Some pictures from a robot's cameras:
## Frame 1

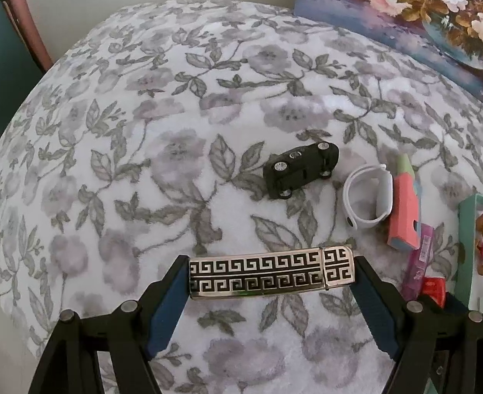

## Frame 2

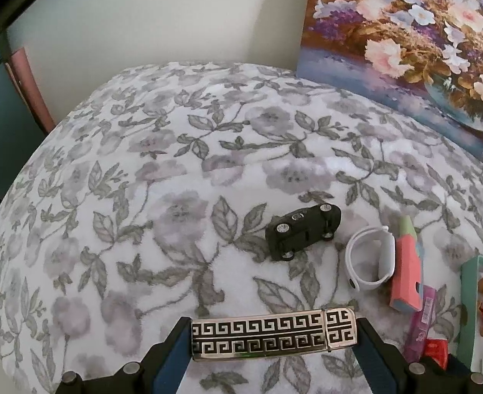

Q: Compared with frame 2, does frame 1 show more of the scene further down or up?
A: down
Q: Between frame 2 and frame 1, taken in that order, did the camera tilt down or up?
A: down
